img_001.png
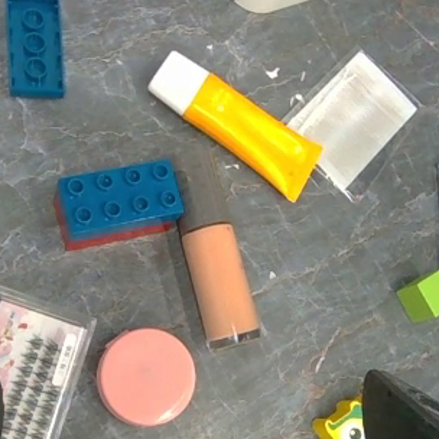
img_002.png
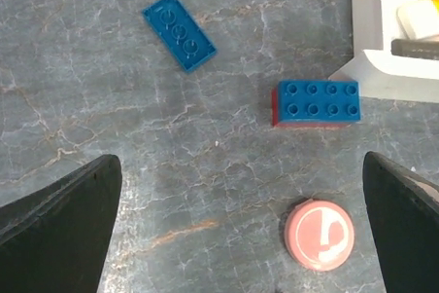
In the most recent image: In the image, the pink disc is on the right.
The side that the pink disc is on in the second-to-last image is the left.
